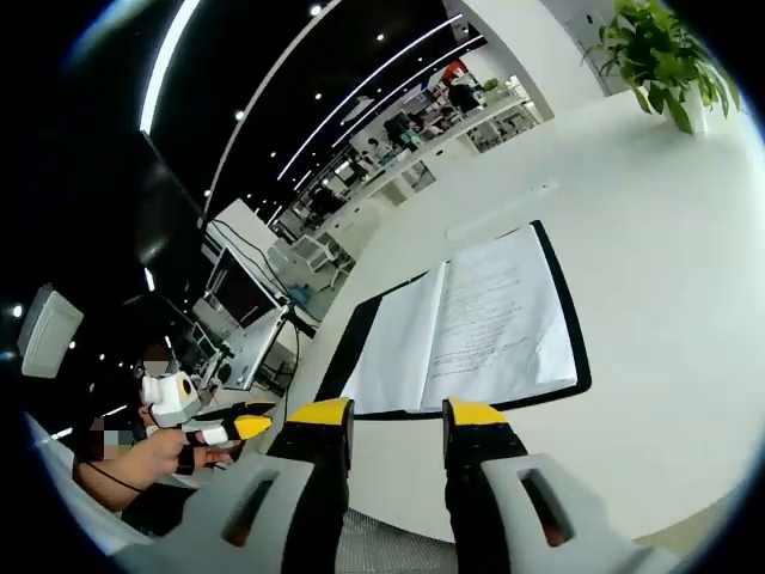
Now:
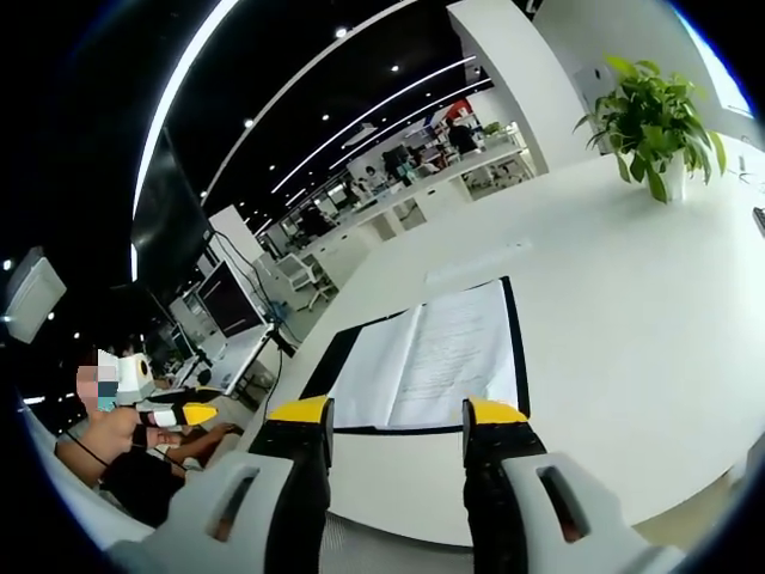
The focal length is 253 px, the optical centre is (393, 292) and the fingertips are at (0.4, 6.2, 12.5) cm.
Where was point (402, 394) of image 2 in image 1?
[434, 368]
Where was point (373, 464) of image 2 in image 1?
[404, 454]
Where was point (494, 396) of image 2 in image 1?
[547, 361]
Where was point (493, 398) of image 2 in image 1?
[544, 364]
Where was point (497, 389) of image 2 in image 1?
[550, 351]
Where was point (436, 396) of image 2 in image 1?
[476, 367]
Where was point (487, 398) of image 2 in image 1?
[538, 365]
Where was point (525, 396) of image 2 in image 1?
[582, 357]
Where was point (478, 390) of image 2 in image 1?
[527, 355]
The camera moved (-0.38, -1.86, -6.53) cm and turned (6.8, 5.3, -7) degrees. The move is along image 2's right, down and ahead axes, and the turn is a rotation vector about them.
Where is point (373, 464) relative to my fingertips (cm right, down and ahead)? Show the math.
Match in image 1: (404, 454)
Lens distortion: too large to triangulate
Depth ≈ 29.6 cm
Right of the camera ≈ -2.8 cm
Down from the camera ≈ 24.3 cm
From the fingertips = (right, down, depth) − fingertips = (-2.8, 24.3, 29.6) − (0.4, 6.2, 12.5) = (-3.2, 18.1, 17.1) cm
Between the fingers? no
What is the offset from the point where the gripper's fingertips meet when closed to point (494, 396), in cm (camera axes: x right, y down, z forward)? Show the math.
Match in image 1: (547, 361)
Lens distortion: too large to triangulate
Depth ≈ 27.6 cm
Right of the camera ≈ 12.5 cm
Down from the camera ≈ 12.8 cm
From the fingertips = (right, down, depth) − fingertips = (12.5, 12.8, 27.6) − (0.4, 6.2, 12.5) = (12.1, 6.6, 15.1) cm
Between the fingers? no
